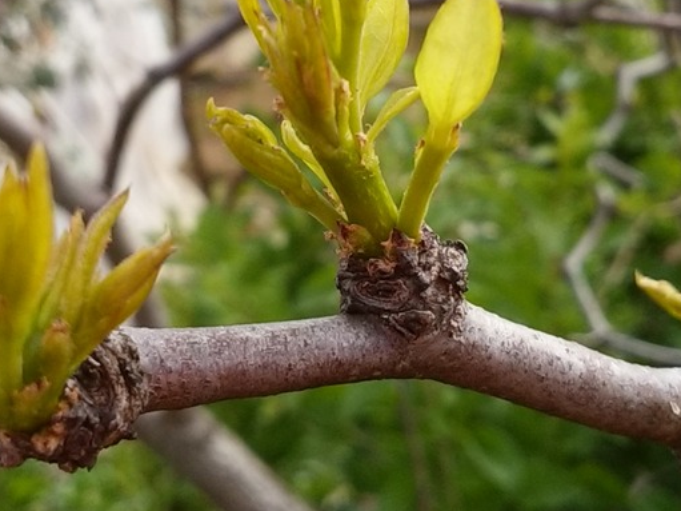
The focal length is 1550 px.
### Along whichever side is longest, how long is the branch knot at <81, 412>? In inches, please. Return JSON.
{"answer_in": 0.7}

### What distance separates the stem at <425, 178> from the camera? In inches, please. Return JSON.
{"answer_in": 7.1}

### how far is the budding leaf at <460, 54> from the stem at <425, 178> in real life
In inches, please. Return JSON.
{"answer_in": 0.7}

